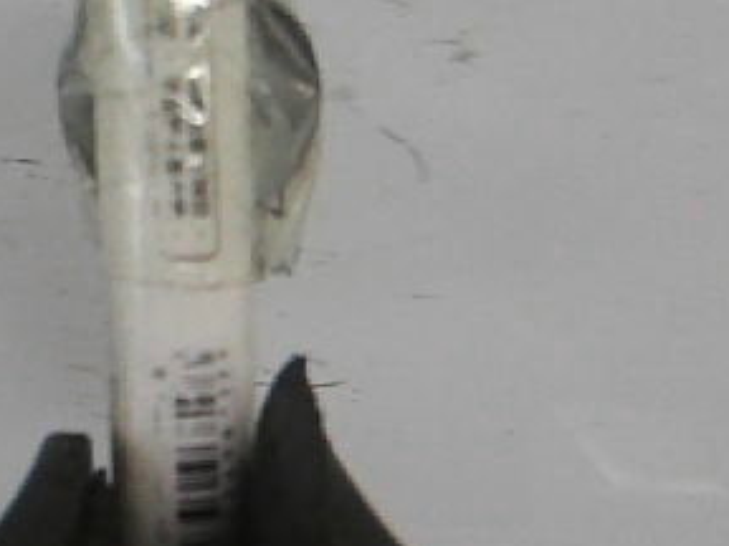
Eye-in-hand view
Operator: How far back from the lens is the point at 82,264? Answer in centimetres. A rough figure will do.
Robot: 25
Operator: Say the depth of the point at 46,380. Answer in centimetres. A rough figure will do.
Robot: 26
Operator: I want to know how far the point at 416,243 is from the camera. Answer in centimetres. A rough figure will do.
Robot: 25
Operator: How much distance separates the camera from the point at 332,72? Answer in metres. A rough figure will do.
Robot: 0.23
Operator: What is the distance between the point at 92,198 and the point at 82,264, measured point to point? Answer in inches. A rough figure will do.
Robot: 5
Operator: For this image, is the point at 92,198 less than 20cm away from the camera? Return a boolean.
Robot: true
